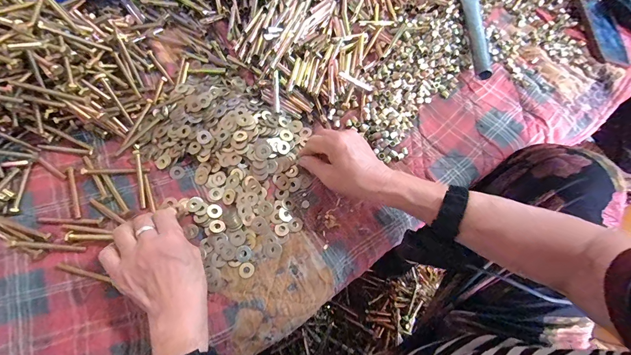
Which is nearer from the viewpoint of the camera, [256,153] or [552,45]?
[256,153]

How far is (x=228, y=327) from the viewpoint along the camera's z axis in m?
0.342

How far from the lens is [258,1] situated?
0.518 meters

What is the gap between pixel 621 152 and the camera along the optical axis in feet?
2.363

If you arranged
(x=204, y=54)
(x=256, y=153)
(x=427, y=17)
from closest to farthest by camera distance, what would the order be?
(x=256, y=153), (x=204, y=54), (x=427, y=17)

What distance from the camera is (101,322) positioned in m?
0.345

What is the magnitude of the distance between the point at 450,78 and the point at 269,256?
1.363ft

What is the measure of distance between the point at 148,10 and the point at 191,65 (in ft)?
0.512

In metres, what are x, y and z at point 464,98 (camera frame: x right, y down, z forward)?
(0.248, -0.131, 0.496)

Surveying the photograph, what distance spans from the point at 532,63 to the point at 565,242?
39.7cm

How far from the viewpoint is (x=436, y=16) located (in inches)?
21.88

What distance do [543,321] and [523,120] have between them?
11.48 inches

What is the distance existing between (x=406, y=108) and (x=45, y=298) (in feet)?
1.773

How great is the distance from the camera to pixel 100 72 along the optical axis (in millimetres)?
449

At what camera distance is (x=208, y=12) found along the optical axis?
1.740 feet

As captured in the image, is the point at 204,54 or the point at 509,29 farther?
the point at 509,29

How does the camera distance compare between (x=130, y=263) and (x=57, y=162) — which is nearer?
(x=130, y=263)

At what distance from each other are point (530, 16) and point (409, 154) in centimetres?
41.1

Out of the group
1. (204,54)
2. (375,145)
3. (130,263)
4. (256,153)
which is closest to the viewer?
(130,263)

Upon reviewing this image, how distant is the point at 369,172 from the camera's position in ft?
1.128

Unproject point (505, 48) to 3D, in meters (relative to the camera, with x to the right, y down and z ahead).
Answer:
(0.342, -0.231, 0.537)

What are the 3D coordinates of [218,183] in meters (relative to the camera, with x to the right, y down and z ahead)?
(-0.137, 0.008, 0.419)

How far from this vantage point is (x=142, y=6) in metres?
0.540
